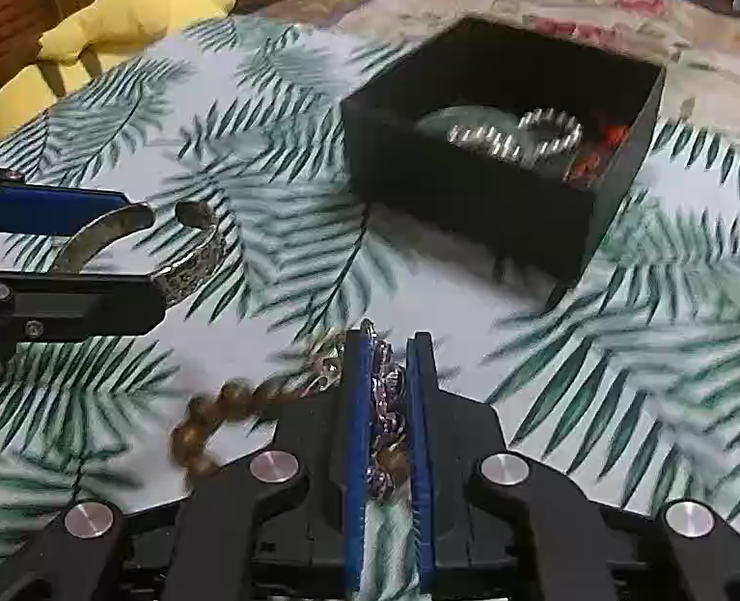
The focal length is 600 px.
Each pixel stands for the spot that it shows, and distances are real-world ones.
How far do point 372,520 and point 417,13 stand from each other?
1181 millimetres

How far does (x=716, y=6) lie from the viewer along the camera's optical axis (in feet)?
4.697

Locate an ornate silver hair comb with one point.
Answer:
[387, 423]

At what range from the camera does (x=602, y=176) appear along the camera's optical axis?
217mm

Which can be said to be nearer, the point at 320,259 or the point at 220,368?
the point at 220,368

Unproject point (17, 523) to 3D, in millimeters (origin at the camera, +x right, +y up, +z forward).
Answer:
(-140, -95, 197)

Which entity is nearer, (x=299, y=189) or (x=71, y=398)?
(x=71, y=398)

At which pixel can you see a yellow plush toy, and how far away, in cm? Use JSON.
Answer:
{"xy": [102, 36], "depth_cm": 68.0}

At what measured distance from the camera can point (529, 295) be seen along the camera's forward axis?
25.7 cm

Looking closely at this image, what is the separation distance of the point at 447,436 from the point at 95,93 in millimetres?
446

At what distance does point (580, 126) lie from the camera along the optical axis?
326mm

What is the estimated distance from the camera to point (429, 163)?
0.260 metres

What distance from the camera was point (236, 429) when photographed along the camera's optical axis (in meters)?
0.225

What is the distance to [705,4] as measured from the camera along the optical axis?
1451 mm

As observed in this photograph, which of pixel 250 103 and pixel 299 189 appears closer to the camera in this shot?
pixel 299 189

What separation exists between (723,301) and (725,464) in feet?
0.277

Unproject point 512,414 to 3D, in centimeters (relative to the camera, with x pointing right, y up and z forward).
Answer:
(5.3, -4.4, 22.0)

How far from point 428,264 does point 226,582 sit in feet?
0.726

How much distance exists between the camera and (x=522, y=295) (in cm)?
25.8
